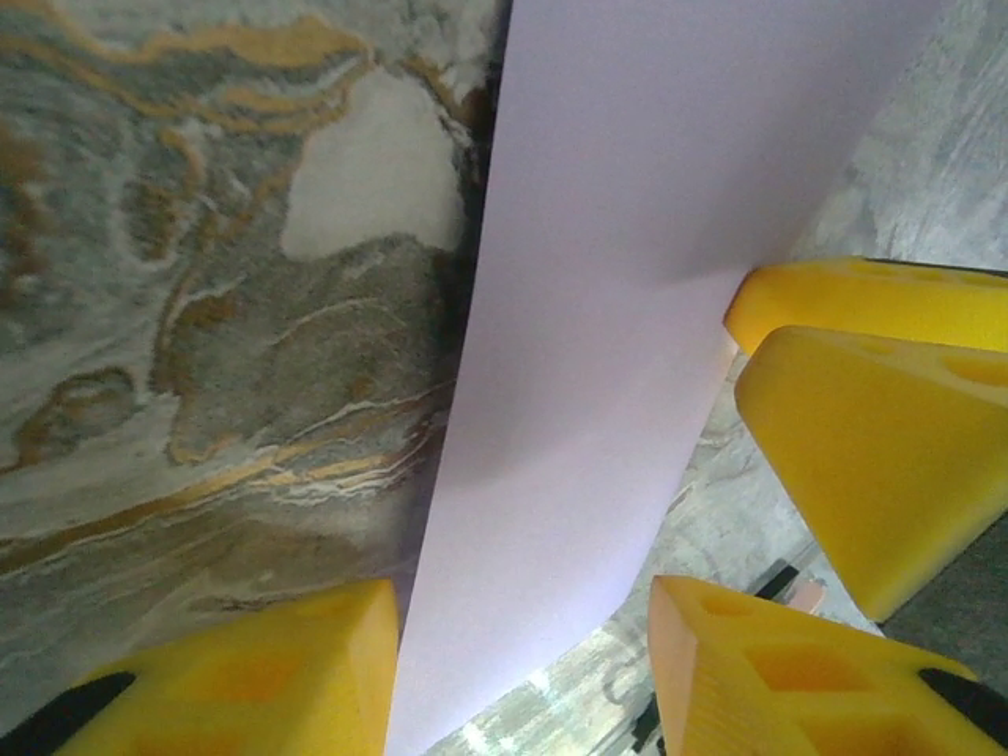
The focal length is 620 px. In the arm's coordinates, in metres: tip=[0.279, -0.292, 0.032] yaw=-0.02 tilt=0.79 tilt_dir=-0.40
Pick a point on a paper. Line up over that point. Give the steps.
Paper: pixel (673, 133)
Spot straight below the gripper: (445, 535)
Gap right in the image: about 0.045 m
Gap up in the image: about 0.057 m
Image right, in the arm's axes = (cos(yaw), sin(yaw)) = (cos(-0.02), sin(-0.02)) = (1.000, -0.020)
Image up, in the arm's axes = (-sin(yaw), cos(yaw)) = (0.020, 1.000)
Move = gap right * image right + gap up * image up = 0.045 * (1.000, -0.020) + 0.057 * (0.020, 1.000) = (0.046, 0.056) m
Target = tip + move = (0.279, -0.292) + (0.046, 0.056) = (0.325, -0.236) m
Length of the move = sqrt(0.046^2 + 0.056^2) = 0.072 m
Lined up before the move (within 0.02 m)? 0.072 >= 0.02, so no
